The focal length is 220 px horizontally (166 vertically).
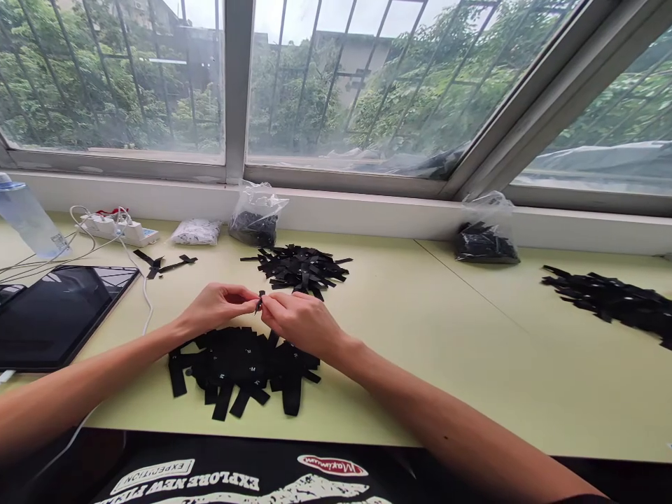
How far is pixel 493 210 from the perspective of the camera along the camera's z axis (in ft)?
2.439

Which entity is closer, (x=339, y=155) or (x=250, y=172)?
(x=250, y=172)

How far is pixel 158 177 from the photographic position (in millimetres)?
503

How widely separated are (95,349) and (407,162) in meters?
0.905

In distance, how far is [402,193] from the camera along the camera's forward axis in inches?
33.86

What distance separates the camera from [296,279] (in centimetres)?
46.4

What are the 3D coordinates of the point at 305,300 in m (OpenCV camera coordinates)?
(-0.041, 0.088, 0.309)

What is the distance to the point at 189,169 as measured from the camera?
0.525 metres

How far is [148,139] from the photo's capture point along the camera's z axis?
121.55 inches

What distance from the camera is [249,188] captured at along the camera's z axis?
44.0 centimetres

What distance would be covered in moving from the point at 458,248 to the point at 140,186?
0.996 m

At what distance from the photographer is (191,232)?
0.469 m

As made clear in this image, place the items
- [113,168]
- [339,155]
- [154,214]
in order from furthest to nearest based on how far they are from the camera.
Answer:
[339,155] → [154,214] → [113,168]

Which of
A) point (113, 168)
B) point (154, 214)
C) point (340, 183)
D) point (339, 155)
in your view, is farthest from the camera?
point (339, 155)

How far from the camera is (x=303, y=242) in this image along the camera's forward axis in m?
0.700

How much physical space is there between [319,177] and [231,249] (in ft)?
1.472

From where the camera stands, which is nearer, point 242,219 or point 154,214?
point 242,219

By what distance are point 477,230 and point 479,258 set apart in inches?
4.15

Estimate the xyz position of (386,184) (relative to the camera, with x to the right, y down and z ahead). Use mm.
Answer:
(152, -290, 808)

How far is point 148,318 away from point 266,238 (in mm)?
340

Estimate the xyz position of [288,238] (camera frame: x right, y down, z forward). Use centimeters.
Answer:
(-14.7, -5.7, 69.6)

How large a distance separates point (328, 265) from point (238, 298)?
10.17 inches
